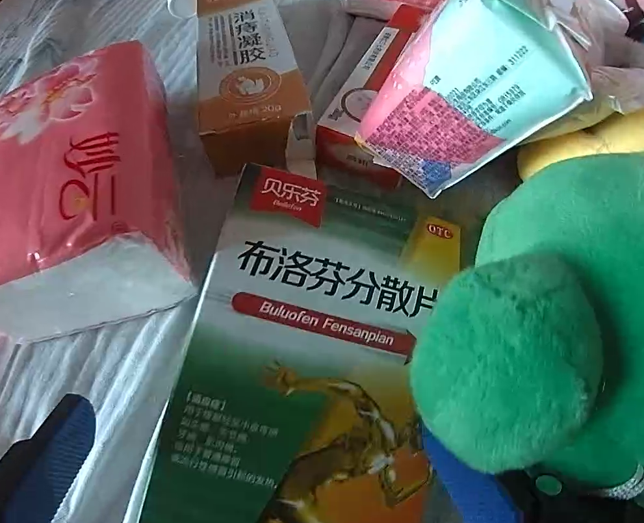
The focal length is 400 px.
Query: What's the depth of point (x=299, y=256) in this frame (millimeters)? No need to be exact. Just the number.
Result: 141
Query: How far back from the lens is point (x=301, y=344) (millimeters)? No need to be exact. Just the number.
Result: 127
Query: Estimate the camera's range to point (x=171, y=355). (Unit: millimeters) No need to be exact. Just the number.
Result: 146
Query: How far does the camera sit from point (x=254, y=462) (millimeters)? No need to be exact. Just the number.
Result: 109
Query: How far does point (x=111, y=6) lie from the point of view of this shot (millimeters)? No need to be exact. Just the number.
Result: 272
